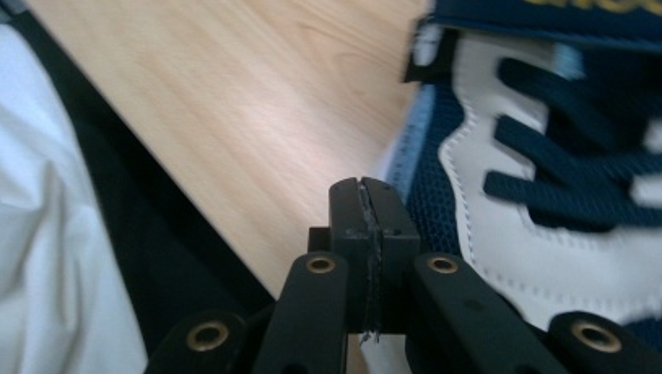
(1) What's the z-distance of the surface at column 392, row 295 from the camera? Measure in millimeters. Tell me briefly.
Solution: Approximately 78 millimeters.
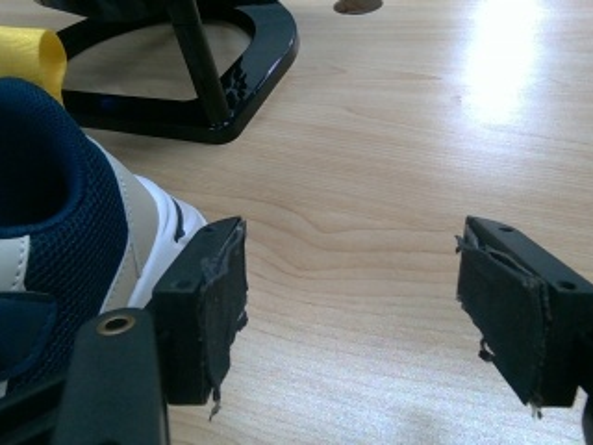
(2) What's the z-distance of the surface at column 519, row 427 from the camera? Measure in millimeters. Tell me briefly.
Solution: Approximately 137 millimeters.
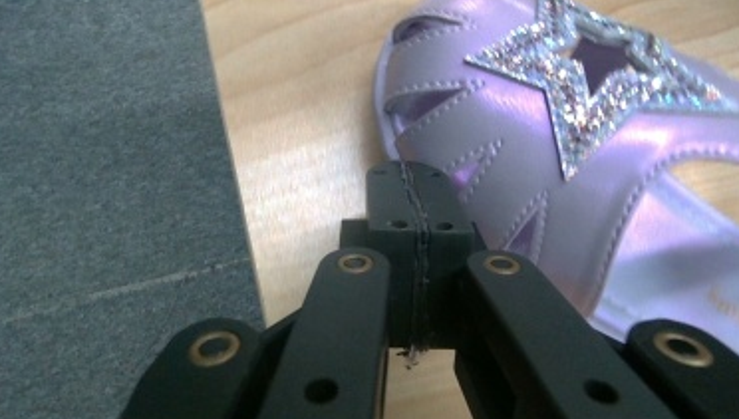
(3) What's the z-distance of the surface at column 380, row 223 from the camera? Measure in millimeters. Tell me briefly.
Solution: Approximately 84 millimeters.
